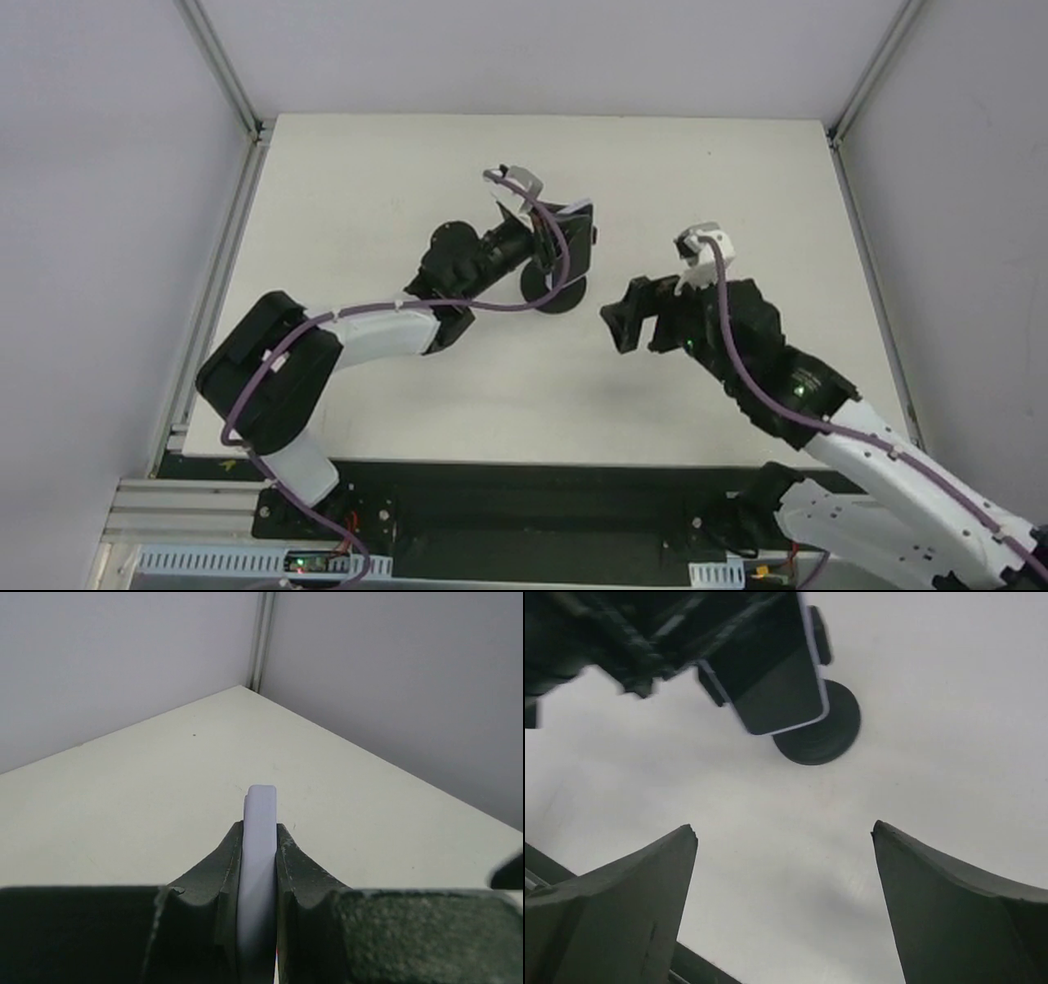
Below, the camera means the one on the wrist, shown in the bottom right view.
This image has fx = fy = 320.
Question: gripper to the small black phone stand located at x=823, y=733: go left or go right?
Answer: I'd say right.

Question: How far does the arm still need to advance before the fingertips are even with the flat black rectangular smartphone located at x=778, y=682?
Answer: 12 cm more.

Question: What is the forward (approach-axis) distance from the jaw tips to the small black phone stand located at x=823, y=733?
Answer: 21 cm ahead.

